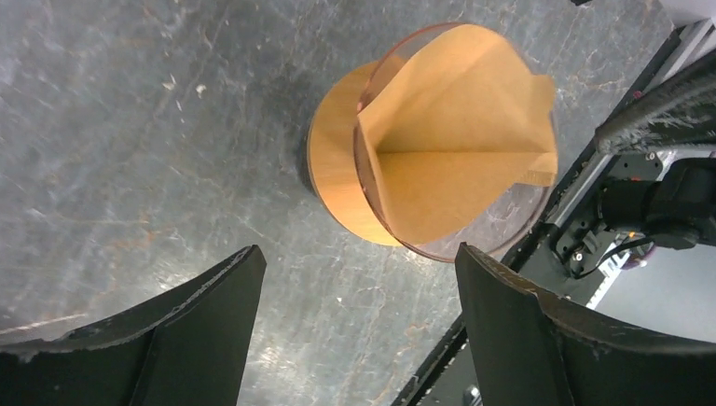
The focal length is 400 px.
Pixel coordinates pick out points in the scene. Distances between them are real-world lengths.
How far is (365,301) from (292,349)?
8.6cm

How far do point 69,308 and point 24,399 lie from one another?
347 mm

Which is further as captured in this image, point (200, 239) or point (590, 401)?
point (200, 239)

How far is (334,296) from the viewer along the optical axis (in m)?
0.402

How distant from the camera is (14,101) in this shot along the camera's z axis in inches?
12.17

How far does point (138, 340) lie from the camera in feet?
0.224

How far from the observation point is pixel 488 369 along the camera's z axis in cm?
11.2

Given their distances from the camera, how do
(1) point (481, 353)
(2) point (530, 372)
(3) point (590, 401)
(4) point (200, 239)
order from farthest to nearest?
(4) point (200, 239) > (1) point (481, 353) > (2) point (530, 372) > (3) point (590, 401)

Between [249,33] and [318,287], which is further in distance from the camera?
[318,287]

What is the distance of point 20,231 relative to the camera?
31.5cm

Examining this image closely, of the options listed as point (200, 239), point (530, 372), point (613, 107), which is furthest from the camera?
point (613, 107)

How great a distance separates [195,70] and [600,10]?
480mm

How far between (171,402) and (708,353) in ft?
0.279

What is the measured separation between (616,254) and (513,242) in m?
0.407

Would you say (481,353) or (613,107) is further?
(613,107)

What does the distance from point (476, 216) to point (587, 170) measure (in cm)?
39.1

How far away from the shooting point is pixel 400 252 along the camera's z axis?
42.3cm

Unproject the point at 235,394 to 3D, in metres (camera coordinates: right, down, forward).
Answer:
(-0.036, 0.056, 0.117)

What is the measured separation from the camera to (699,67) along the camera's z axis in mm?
120

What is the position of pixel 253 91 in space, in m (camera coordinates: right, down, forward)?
(-0.095, -0.101, 0.365)

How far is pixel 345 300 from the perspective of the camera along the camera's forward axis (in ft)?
1.332

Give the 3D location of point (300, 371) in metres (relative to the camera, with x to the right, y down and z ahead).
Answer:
(-0.056, 0.165, 0.395)

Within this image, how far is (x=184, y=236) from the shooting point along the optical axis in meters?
0.354
